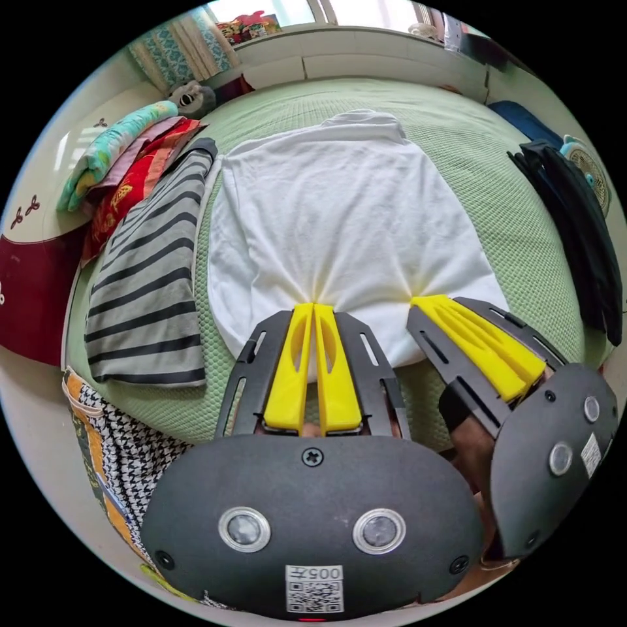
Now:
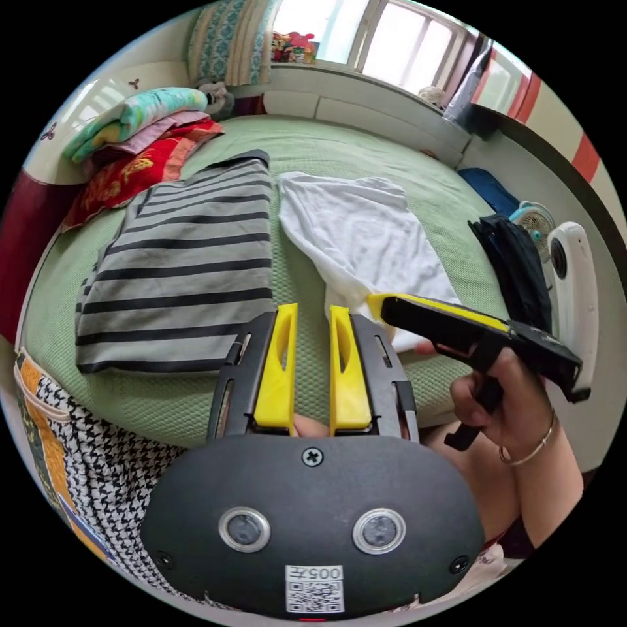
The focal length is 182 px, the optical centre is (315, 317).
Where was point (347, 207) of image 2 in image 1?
[299, 161]
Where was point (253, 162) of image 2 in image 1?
[189, 157]
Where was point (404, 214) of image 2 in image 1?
[399, 147]
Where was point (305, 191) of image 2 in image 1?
[241, 162]
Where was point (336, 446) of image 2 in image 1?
on the gripper
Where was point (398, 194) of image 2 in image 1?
[384, 122]
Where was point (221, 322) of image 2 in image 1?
[157, 340]
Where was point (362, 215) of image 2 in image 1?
[323, 165]
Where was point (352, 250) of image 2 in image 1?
[295, 221]
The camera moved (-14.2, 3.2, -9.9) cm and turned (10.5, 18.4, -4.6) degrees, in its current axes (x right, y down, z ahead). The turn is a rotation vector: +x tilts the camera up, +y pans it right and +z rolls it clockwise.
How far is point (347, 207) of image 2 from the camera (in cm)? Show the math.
Match in image 1: (299, 161)
Lens distortion: too large to triangulate
Estimated depth ≈ 33.8 cm
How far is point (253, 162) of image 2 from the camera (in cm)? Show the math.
Match in image 1: (189, 157)
Lens distortion: too large to triangulate
Estimated depth ≈ 27.0 cm
